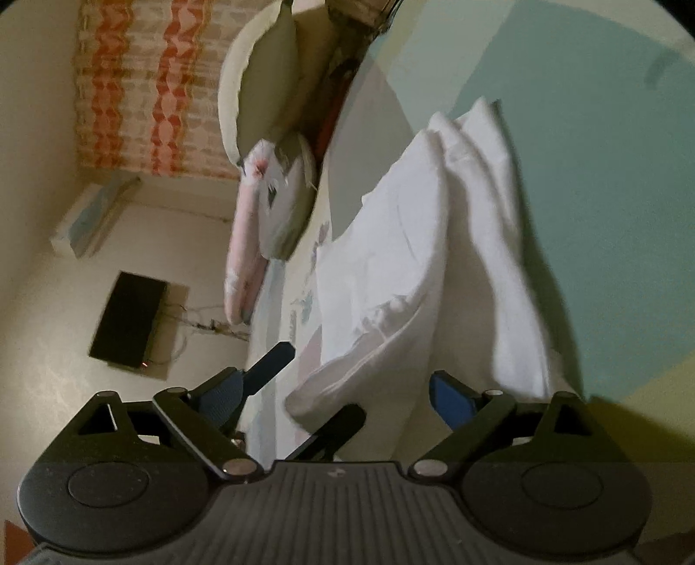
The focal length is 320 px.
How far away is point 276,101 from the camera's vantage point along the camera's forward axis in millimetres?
664

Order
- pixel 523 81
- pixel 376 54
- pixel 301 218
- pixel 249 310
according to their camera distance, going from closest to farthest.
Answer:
pixel 523 81, pixel 376 54, pixel 301 218, pixel 249 310

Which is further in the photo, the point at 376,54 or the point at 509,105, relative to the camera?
the point at 376,54

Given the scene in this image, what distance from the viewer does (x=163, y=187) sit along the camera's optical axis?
2.753 meters

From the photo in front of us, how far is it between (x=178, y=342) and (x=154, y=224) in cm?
119.6

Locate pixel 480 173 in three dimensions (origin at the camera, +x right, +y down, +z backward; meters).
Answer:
(0.083, -0.072, -0.164)

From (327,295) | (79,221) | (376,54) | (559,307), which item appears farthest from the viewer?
(79,221)

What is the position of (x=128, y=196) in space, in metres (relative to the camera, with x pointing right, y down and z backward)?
(-2.029, -0.999, -2.572)

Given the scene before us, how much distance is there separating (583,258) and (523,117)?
0.097 m

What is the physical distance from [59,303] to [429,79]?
108.00 inches

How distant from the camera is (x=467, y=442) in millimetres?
66

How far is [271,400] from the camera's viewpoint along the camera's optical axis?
0.750 meters

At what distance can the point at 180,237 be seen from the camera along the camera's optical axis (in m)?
2.569

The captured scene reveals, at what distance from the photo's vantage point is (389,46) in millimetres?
405

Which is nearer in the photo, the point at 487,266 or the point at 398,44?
the point at 487,266

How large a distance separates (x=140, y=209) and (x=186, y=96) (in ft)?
3.710

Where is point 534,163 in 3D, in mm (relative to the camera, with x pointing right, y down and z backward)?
(105, -72, -139)

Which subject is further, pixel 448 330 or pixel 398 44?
pixel 398 44

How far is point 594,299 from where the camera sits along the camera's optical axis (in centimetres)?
10.1

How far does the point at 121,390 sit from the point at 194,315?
2.587 feet

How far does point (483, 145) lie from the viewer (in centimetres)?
17.0

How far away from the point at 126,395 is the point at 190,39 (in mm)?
2597

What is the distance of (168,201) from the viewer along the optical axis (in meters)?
2.711
